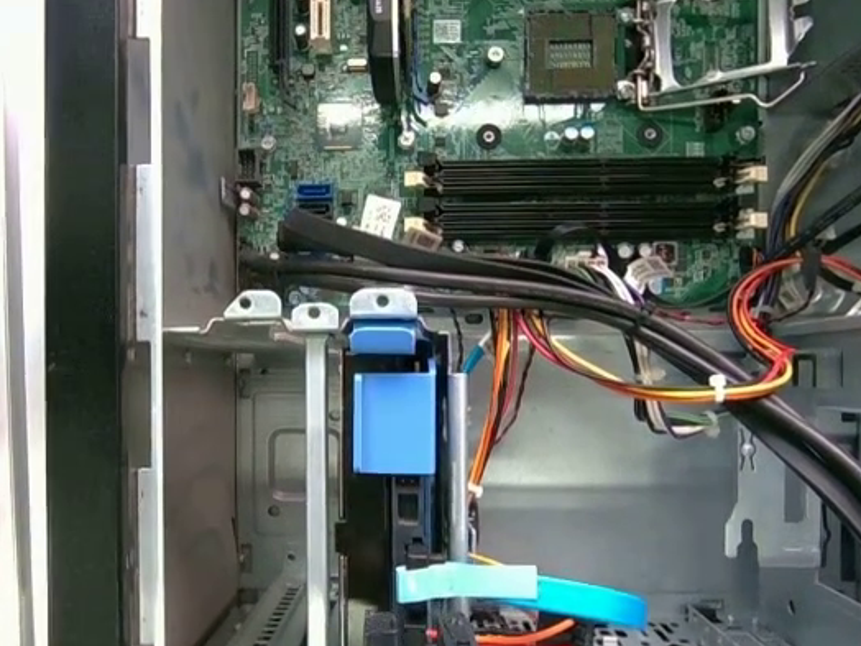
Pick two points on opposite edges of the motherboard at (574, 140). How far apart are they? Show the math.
Physical span ≈ 24.6 cm
Edge pixels: (239, 131), (761, 145)
Span in pixels = √((761 - 239)² + (145 - 131)²) = 522 px
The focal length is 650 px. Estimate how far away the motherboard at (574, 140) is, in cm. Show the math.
Distance = focal length × physical span / span in pixels = 650 × 24.6 / 522 = 30.6 cm
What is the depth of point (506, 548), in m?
0.326
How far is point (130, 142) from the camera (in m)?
0.161
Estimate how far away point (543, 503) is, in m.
0.324
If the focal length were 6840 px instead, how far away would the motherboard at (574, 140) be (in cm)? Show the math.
Distance = focal length × physical span / span in pixels = 6840 × 24.6 / 522 = 322.3 cm
